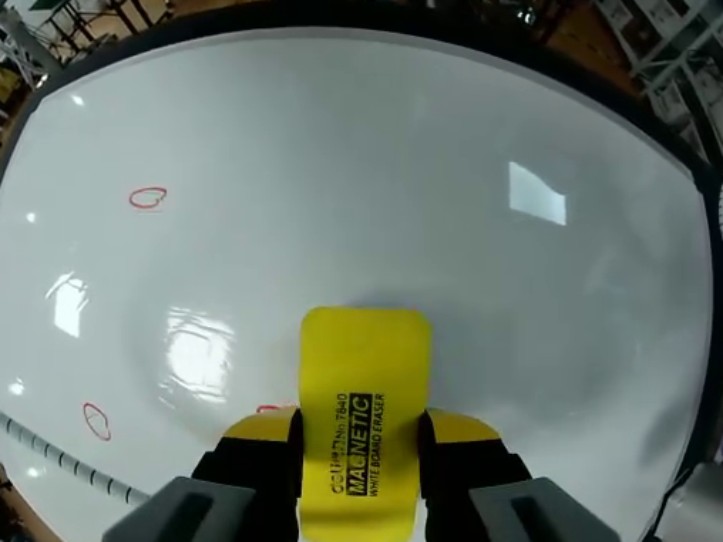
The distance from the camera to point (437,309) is 142 millimetres.
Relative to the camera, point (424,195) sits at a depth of 151 millimetres.
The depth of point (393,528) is 83 millimetres.
